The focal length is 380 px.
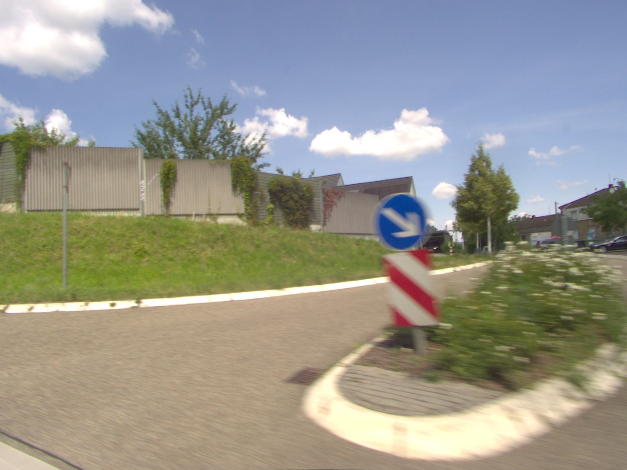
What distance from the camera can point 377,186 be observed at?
45.4 m

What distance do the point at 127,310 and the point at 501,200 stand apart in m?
27.6

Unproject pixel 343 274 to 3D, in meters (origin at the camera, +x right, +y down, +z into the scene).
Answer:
(1.05, 1.32, 13.29)

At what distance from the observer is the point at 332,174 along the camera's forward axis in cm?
5203

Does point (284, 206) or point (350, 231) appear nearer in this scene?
point (284, 206)

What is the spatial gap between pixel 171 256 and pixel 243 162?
6.75m

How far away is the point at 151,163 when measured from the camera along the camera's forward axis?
62.6ft

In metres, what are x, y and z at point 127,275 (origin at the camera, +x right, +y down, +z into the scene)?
(-6.00, 1.28, 12.57)

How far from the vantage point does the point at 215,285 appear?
412 inches

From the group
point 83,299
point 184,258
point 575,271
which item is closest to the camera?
point 575,271

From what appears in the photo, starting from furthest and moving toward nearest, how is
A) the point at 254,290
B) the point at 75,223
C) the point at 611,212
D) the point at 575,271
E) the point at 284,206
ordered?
1. the point at 611,212
2. the point at 284,206
3. the point at 75,223
4. the point at 254,290
5. the point at 575,271

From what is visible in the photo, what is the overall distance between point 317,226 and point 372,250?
3.46 metres

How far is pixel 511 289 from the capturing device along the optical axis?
5.84 m

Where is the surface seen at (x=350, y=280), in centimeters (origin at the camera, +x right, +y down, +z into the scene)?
(119, 139, 1218)

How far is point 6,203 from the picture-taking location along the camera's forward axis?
1803cm

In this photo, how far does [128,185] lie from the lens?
61.6ft

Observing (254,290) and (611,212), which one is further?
(611,212)

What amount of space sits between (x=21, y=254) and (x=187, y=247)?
5.50 m

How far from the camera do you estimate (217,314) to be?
25.6 ft

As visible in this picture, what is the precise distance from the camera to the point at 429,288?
3861mm

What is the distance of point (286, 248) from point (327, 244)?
2741 millimetres

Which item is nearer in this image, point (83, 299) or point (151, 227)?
point (83, 299)

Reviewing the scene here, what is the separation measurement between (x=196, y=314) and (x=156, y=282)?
3.26 metres
